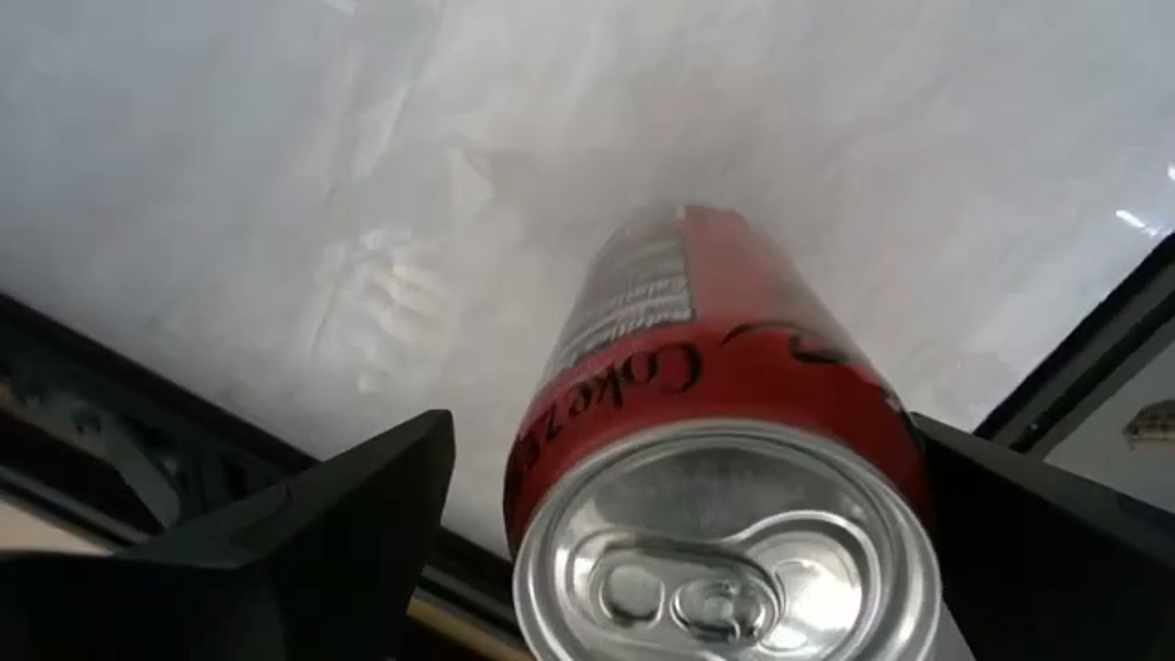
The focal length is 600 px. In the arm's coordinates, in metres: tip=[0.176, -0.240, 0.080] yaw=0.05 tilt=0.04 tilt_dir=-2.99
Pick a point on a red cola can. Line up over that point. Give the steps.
Red cola can: pixel (716, 461)
Spot straight below the gripper: (647, 440)
Gap right in the picture ≈ 0.007 m
Gap up in the picture ≈ 0.018 m (measured parallel to the ground, though from here the point appears below the landing spot)
Picture right, in the arm's axes = (cos(yaw), sin(yaw)) = (cos(0.05), sin(0.05)) = (0.999, 0.050)
Picture up, in the arm's axes = (-sin(yaw), cos(yaw)) = (-0.050, 0.999)
Move = gap right × picture right + gap up × picture up = 0.007 × (0.999, 0.050) + 0.018 × (-0.050, 0.999) = (0.006, 0.018) m
Target = tip + move = (0.176, -0.240) + (0.006, 0.018) = (0.182, -0.222) m
Length of the move = √(0.006² + 0.018²) = 0.019 m
Lined up before moving (within 0.02 m)? 0.019 < 0.02, so yes
